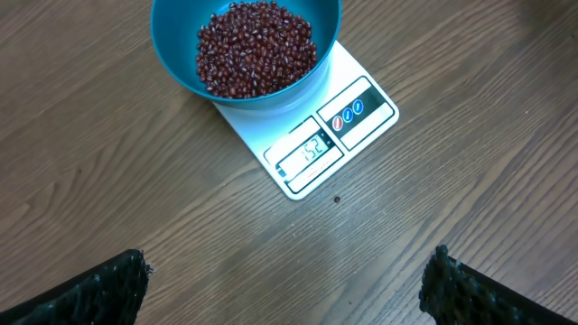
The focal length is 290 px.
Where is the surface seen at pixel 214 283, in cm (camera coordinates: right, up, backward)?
(-7.9, -12.4, -30.4)

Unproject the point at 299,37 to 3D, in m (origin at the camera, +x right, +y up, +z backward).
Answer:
(0.009, 0.131, -0.303)

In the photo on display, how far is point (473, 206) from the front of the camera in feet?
0.998

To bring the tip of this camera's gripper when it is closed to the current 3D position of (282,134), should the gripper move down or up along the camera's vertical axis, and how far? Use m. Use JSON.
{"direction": "up", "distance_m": 0.065}

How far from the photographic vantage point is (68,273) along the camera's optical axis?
0.314 metres

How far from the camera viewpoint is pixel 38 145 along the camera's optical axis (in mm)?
348

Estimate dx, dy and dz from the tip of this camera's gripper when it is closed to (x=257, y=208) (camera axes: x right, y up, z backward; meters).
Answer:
(-0.034, -0.014, -0.222)

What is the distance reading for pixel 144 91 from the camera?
354 mm

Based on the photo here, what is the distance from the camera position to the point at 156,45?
0.247 m

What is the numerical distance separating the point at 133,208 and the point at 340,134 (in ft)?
0.796

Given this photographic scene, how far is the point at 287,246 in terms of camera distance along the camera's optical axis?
12.09 inches

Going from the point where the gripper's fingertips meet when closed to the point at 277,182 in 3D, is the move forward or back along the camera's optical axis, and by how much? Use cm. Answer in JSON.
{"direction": "forward", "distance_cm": 20.9}

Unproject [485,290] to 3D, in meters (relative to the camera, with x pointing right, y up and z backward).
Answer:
(0.046, -0.030, -0.069)

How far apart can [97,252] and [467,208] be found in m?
0.399

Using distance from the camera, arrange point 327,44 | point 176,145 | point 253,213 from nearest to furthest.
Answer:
point 327,44 → point 253,213 → point 176,145

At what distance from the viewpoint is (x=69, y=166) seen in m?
0.340

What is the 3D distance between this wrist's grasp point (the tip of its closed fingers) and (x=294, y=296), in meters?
0.225

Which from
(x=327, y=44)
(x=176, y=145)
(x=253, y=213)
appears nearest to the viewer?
(x=327, y=44)

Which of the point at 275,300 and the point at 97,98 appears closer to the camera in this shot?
the point at 275,300

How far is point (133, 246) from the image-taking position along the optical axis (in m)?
0.316

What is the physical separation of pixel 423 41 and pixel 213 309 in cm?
38.0

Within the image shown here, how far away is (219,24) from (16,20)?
300 mm

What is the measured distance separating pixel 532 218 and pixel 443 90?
16.1 centimetres

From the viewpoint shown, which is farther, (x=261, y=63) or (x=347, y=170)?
(x=347, y=170)

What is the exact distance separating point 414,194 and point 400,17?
0.705 feet

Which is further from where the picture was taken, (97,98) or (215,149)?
(97,98)

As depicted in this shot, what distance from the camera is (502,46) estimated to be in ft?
1.111
